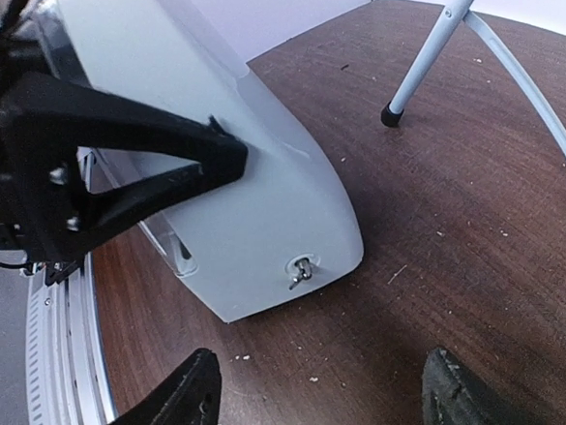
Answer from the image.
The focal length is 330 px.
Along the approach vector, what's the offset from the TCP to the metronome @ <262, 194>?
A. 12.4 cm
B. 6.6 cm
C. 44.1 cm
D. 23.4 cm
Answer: B
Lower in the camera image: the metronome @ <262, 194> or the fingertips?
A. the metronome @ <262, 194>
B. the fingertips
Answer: B
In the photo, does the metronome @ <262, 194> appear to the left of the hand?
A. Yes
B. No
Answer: A
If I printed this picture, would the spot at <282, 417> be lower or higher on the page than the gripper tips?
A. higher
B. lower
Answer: B
